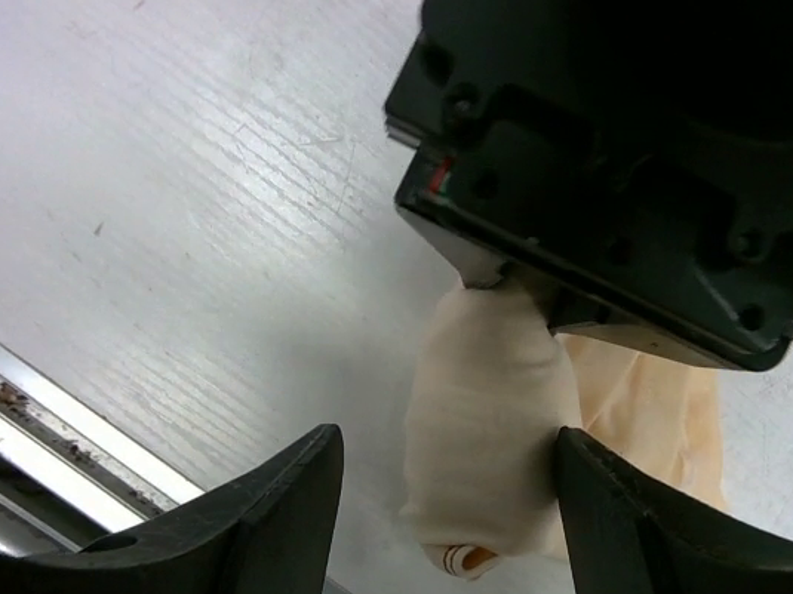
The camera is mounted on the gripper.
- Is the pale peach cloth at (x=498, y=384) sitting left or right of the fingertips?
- Right
